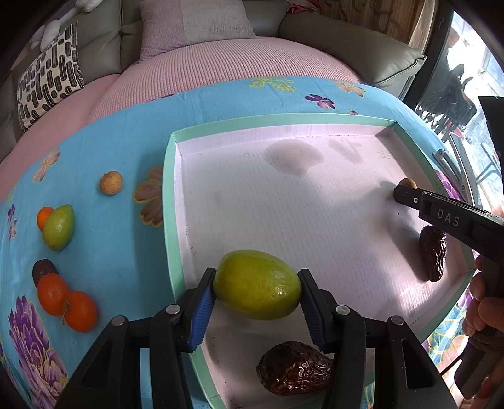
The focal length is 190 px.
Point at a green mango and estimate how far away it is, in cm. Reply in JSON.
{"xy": [257, 293], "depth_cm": 9.0}
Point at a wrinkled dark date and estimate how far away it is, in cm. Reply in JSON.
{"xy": [294, 373], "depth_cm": 7.5}
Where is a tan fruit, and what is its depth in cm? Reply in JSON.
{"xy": [110, 182], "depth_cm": 14.4}
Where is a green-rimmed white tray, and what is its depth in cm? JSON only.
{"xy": [168, 195], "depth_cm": 12.4}
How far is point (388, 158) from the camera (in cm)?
19.3
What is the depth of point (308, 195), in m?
0.16
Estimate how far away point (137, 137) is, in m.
0.19
